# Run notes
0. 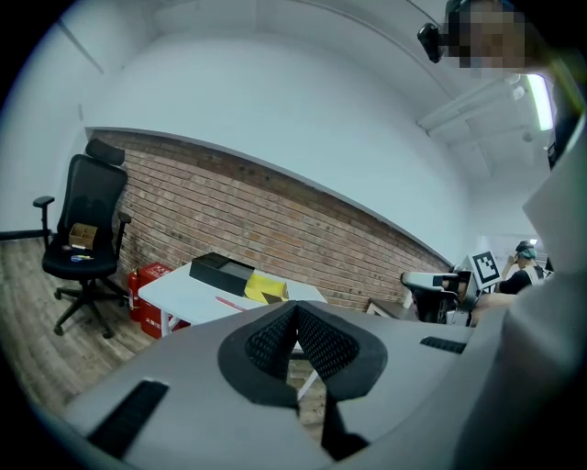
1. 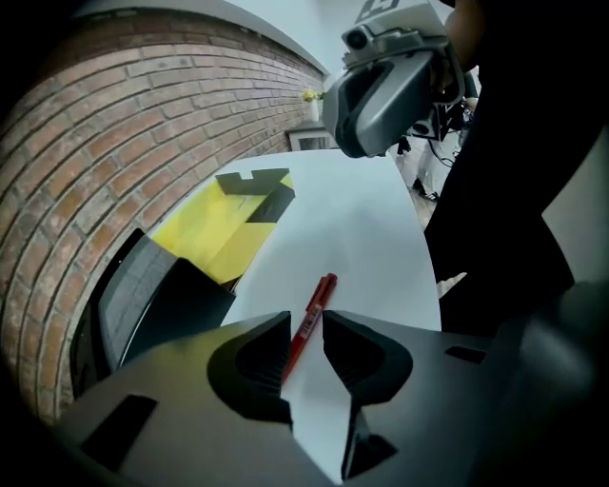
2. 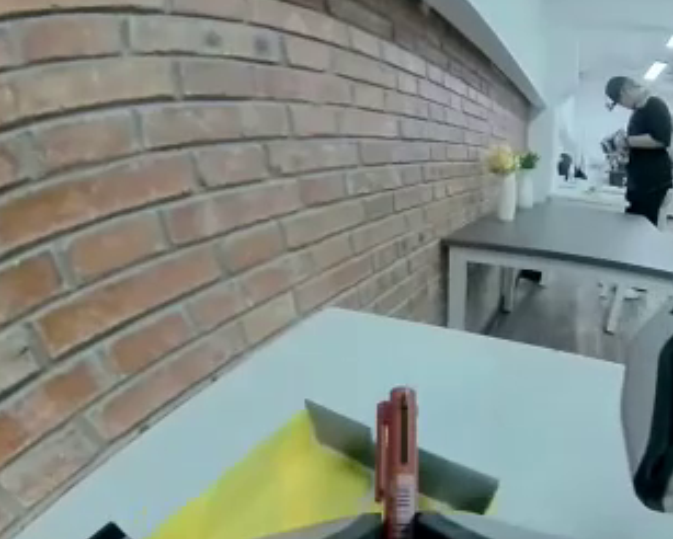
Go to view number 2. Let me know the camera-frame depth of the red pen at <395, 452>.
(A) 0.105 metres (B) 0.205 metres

A

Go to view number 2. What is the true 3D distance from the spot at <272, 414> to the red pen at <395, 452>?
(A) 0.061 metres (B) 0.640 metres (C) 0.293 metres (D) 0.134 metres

C

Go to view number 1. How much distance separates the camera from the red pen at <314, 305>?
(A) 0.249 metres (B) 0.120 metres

B

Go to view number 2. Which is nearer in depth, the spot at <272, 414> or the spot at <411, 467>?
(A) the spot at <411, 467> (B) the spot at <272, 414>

A

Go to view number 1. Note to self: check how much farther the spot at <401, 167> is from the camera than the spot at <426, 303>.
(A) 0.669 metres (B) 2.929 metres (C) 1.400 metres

C

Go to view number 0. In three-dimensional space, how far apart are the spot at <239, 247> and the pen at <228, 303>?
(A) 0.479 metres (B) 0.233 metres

A

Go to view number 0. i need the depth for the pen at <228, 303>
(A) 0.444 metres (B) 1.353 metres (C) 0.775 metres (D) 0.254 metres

A

